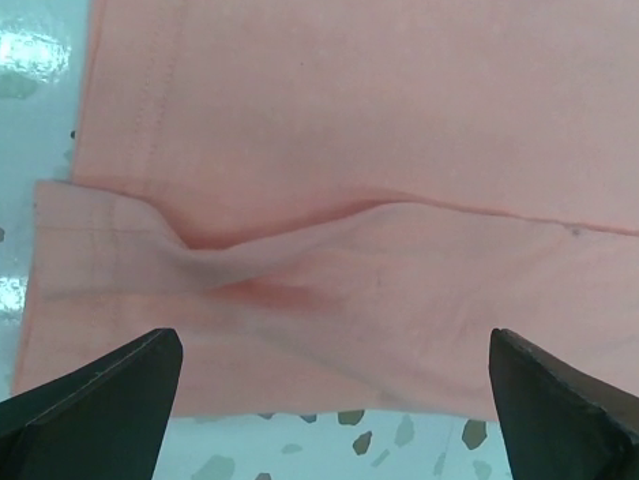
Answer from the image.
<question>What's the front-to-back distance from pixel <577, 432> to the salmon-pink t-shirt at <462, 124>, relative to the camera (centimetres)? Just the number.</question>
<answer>13.5</answer>
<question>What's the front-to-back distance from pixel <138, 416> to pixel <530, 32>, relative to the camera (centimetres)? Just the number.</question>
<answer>9.9</answer>
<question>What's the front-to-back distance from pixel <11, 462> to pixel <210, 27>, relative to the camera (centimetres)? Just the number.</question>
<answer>11.2</answer>
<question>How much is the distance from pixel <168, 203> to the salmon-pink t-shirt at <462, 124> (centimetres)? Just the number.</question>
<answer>12.3</answer>
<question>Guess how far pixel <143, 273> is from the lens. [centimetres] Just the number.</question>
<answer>20.4</answer>
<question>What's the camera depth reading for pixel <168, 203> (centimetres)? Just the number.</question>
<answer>20.1</answer>
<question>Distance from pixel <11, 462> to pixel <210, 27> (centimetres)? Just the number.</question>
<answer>15.5</answer>
